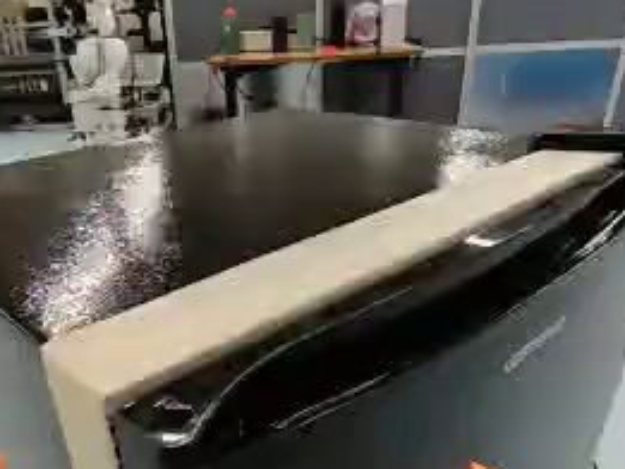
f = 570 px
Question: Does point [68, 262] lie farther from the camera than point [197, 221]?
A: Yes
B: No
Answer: B

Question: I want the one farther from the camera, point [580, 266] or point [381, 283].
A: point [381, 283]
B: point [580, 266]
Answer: B

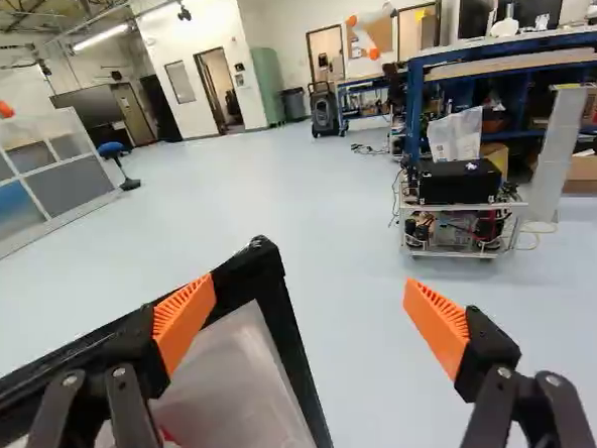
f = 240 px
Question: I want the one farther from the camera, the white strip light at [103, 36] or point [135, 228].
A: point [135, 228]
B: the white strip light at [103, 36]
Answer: B

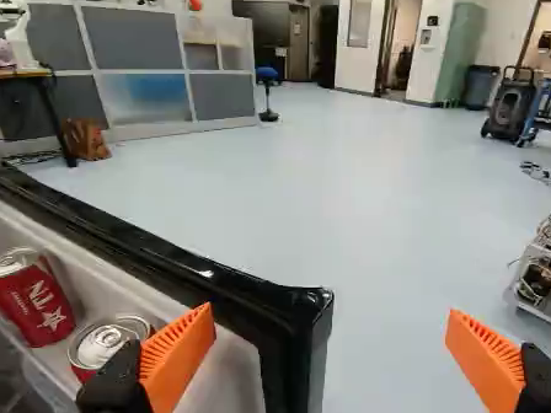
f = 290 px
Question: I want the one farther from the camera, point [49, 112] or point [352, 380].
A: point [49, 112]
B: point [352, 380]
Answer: A

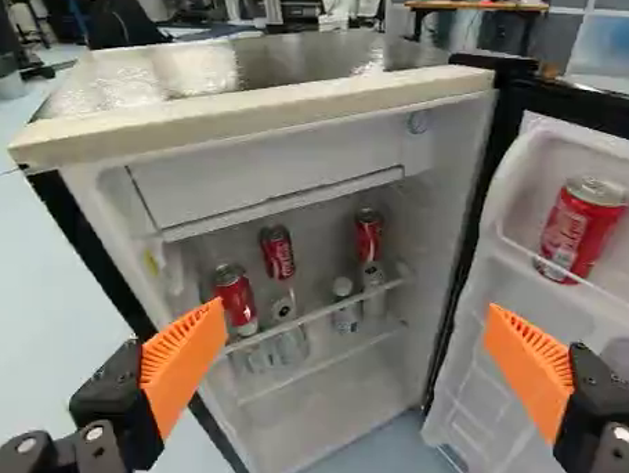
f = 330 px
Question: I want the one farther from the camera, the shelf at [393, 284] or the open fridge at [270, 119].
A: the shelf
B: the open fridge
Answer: A

